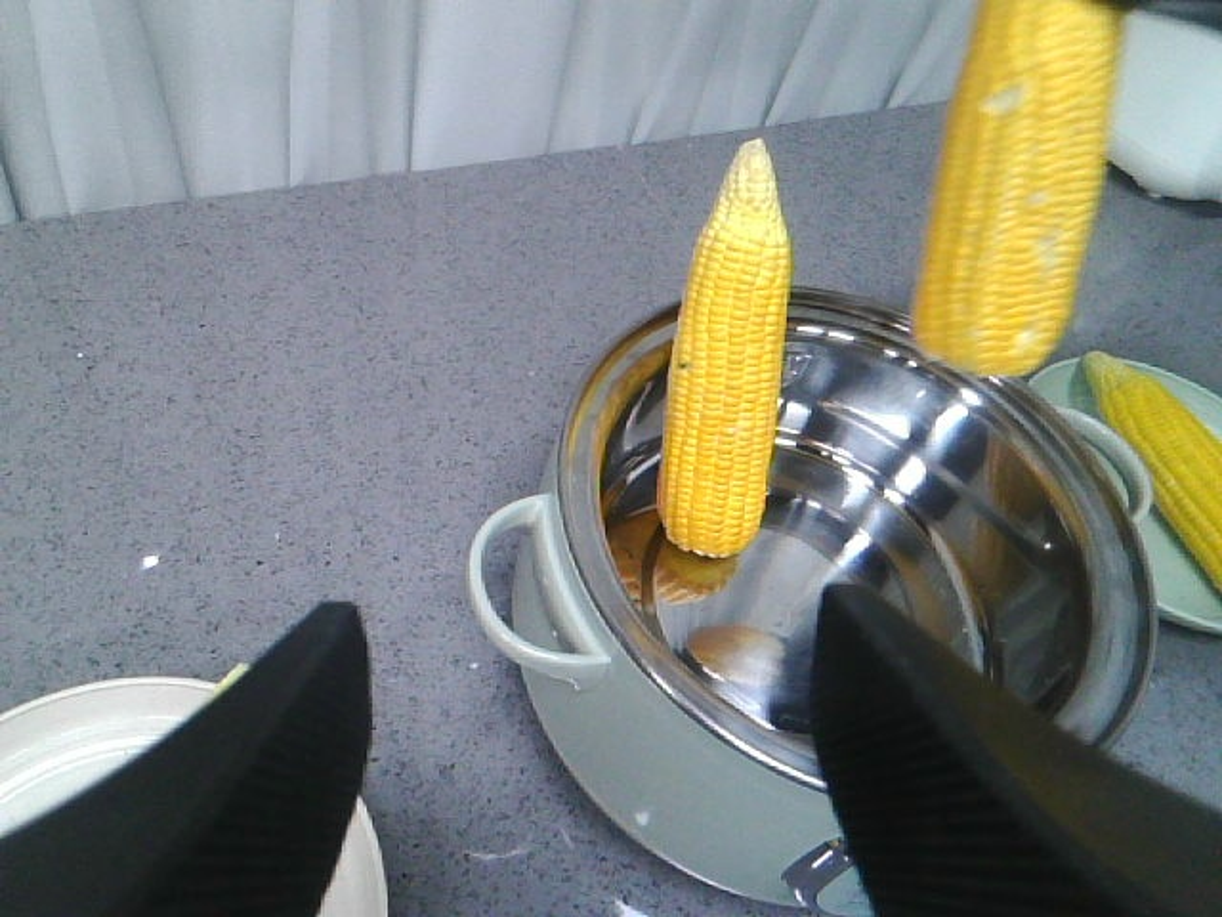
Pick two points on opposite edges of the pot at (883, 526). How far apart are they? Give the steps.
Actual span: about 28.3 cm
Opposite edges: (534, 708), (1089, 420)
Span in pixels = sqrt((1089 - 534)^2 + (708 - 420)^2) = 625 px
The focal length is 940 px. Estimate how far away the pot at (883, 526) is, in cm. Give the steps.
Distance = focal length * actual span / span in pixels = 940 * 28.3 / 625 = 42.6 cm
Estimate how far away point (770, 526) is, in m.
0.473
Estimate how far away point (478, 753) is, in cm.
40.8
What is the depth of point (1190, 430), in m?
0.553
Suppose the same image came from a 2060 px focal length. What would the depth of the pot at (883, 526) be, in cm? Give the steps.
Distance = focal length * actual span / span in pixels = 2060 * 28.3 / 625 = 93.3 cm
